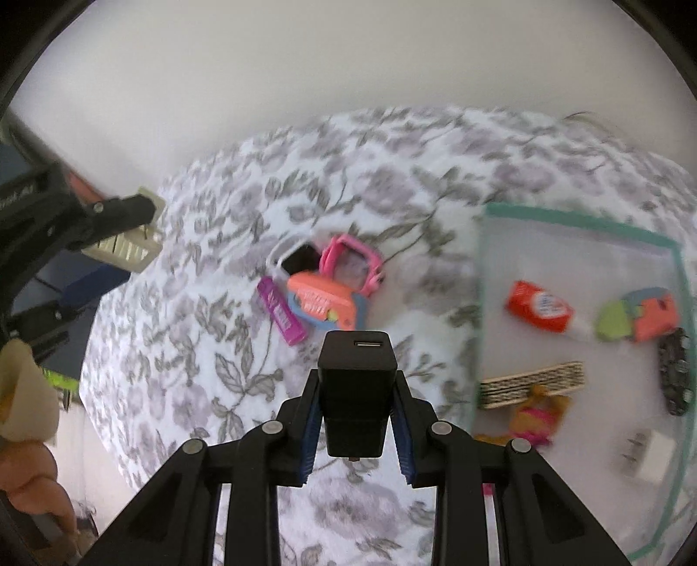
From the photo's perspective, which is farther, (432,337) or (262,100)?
(262,100)

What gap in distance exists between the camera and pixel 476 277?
202mm

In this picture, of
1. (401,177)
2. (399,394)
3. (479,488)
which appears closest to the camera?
(479,488)

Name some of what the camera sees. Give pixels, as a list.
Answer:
- green-edged tray [580,220]

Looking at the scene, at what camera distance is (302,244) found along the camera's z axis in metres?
0.23

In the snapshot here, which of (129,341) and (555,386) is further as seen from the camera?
(129,341)

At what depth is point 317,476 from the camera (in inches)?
7.26

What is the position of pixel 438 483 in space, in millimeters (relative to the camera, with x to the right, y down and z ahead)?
(25, 52, 64)

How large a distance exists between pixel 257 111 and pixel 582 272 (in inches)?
23.31

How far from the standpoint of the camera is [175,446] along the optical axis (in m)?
0.24

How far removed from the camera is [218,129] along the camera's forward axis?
47.1 centimetres

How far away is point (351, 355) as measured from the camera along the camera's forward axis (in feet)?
0.35

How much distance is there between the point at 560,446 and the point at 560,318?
3.73 inches

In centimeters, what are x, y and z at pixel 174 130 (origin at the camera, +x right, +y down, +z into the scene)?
(-47.8, -47.3, 47.9)

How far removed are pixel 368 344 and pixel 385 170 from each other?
24.0 centimetres

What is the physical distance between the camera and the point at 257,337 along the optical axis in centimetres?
25.3

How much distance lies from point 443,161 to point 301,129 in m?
0.27

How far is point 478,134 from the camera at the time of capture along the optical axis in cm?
25.6
